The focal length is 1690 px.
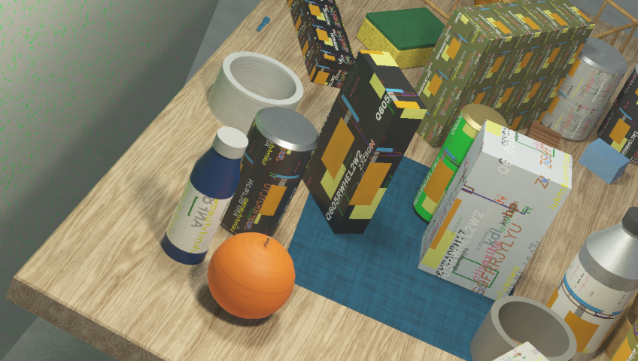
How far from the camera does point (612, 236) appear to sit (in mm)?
1641

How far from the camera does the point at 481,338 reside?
5.352ft

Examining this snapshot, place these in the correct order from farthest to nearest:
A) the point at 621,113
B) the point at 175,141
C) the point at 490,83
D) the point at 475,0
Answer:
the point at 475,0, the point at 621,113, the point at 490,83, the point at 175,141

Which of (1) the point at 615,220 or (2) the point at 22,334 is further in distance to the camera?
(2) the point at 22,334

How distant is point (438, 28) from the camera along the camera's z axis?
6.800ft

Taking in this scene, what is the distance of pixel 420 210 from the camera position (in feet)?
5.880

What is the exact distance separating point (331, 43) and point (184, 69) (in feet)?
2.160

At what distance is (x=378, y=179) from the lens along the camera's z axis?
1.686 metres

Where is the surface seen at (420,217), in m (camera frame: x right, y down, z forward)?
(0.109, 0.040, 1.798)

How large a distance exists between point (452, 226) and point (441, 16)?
0.558 metres

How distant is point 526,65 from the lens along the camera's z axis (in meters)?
1.928

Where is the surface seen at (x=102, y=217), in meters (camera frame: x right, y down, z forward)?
(-0.204, 0.035, 1.595)

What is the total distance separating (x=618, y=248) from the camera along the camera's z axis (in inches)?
64.35

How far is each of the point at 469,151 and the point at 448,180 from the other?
0.206 ft

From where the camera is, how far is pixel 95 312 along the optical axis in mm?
1487

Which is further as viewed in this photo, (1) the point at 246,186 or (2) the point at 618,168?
(2) the point at 618,168

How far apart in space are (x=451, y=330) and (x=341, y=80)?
1.289 ft
